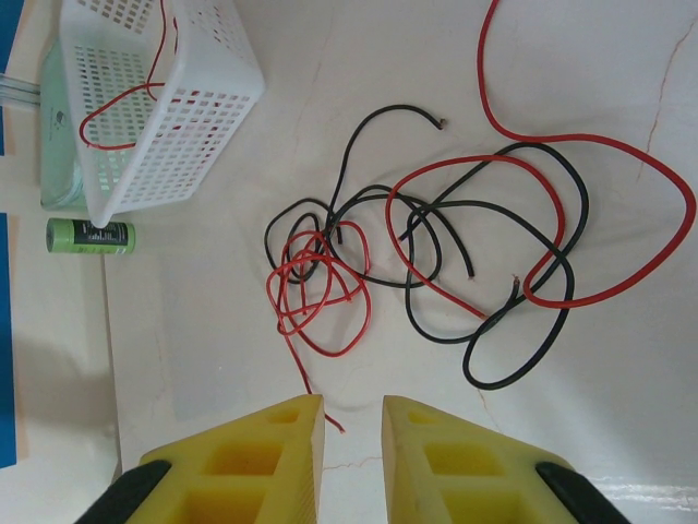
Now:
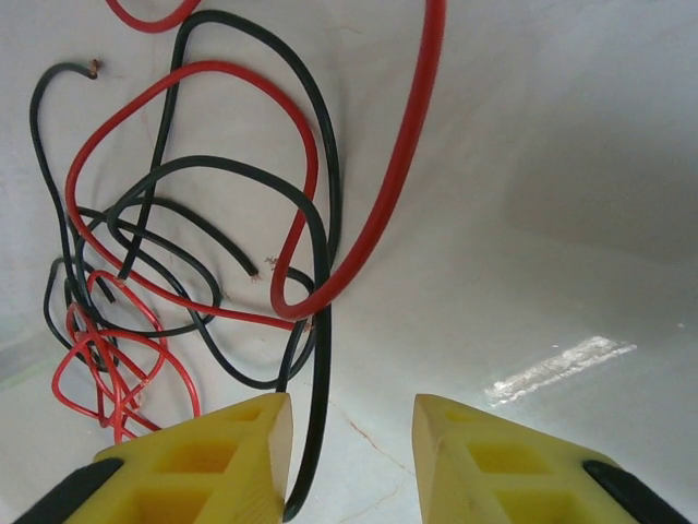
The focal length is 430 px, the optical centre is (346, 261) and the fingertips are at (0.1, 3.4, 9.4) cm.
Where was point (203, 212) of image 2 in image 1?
[457, 228]
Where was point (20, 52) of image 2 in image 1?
[387, 84]
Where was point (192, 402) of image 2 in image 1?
[363, 330]
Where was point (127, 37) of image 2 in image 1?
[475, 121]
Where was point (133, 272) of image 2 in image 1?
[396, 238]
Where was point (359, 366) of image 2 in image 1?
[507, 355]
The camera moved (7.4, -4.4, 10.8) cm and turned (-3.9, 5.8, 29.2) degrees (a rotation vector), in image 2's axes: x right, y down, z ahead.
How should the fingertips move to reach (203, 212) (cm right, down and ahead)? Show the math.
In image 1: (457, 228)
Lens distortion: small
Corrected for the turn = (457, 228) rotated by (3.9, -5.8, -29.2) degrees = (377, 161)
Parallax in x = 377 - 203 = 174 px
Pixels from centre = 377 - 346 = 31 px
Depth = (focal length * move right - pixels from centre * move ahead) / parallax = (430 * 7.4 - 31 * 10.8) / 174 = (3182 - 334.8) / 174 = 2847.2 / 174 = 16.4 cm
Right of the camera = (x - centre x) * depth / focal length = (203 - 346) * 16.4 / 430 = -5.5 cm
Down from the camera = (y - centre y) * depth / focal length = (212 - 261) * 16.4 / 430 = -1.9 cm
Offset = (right, down, depth) - fingertips = (-5.5, -1.9, 16.4) - (0.1, 3.4, 9.4) = (-5.6, -5.3, 7.0) cm
Between the fingers? no
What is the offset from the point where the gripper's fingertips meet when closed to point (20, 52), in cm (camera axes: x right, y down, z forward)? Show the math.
In image 1: (387, 84)
Lens distortion: small
Corrected for the turn = (387, 84) rotated by (3.9, -5.8, -29.2) degrees = (243, 62)
Parallax in x = 243 - 20 = 223 px
Pixels from centre = 243 - 346 = -103 px
Depth = (focal length * move right - pixels from centre * move ahead) / parallax = (430 * 7.4 - (-103) * 10.8) / 223 = (3182 - (-1112.4)) / 223 = 4294.4 / 223 = 19.3 cm
Right of the camera ≈ -14.9 cm
Down from the camera ≈ -9.4 cm
Offset = (right, down, depth) - fingertips = (-14.9, -9.4, 19.3) - (0.1, 3.4, 9.4) = (-15.0, -12.8, 9.9) cm
Between the fingers? no
